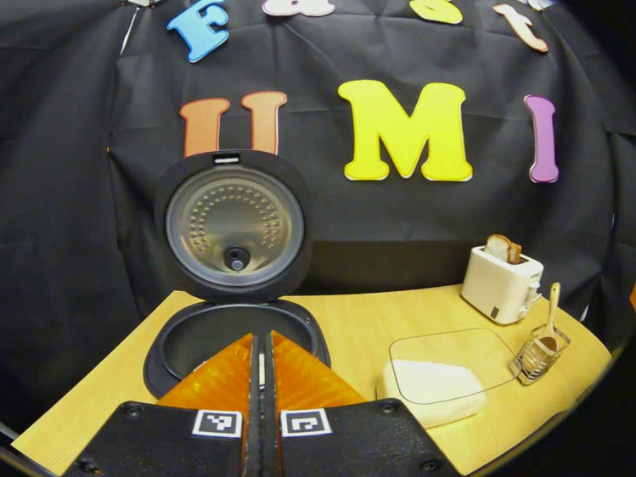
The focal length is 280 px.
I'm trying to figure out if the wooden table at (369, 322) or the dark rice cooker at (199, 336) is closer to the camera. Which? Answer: the dark rice cooker
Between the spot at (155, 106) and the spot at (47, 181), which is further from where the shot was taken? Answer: the spot at (155, 106)
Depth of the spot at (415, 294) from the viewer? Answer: 27.7 in
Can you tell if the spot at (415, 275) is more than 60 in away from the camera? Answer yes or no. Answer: no
